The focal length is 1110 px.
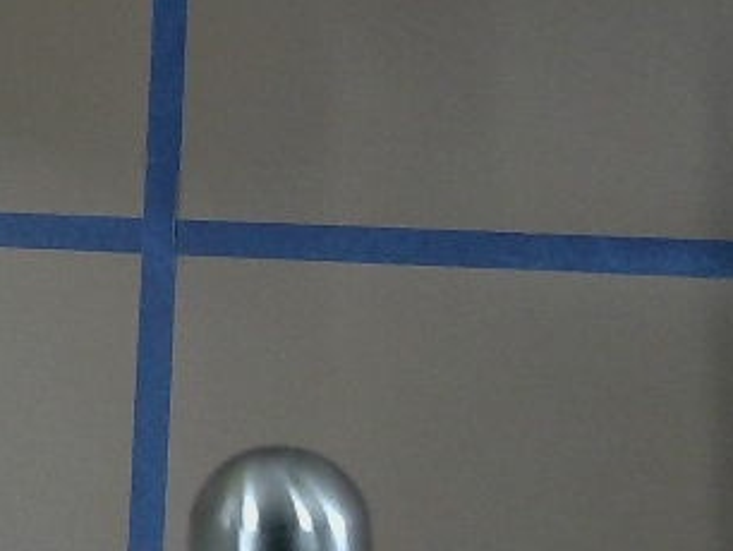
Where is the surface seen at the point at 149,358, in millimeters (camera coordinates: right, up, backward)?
(-59, -23, -300)

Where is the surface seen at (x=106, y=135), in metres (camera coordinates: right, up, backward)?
(-0.072, 0.039, -0.301)

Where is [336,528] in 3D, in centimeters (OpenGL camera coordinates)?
(-0.4, -3.3, -14.5)

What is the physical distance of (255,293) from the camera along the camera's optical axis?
301 millimetres

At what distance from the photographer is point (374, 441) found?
30.0 centimetres

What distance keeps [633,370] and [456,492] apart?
55mm

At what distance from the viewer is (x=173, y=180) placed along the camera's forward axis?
0.301 meters

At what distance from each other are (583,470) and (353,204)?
0.091 meters

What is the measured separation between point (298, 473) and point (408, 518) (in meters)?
0.158

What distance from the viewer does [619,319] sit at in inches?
11.84

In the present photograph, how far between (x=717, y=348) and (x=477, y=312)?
0.198 feet

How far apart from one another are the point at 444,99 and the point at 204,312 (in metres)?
0.086

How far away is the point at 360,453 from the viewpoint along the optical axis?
0.300m

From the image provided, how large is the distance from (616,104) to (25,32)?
0.529 feet

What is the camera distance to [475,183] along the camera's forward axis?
0.301 metres

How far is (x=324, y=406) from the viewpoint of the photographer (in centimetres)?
30.0

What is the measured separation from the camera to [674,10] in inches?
11.89

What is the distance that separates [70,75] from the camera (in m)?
0.302
